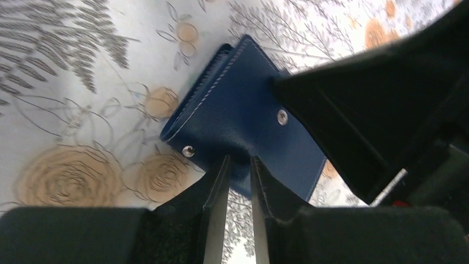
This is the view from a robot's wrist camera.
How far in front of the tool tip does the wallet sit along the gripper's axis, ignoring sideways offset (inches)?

Around 0.7 in forward.

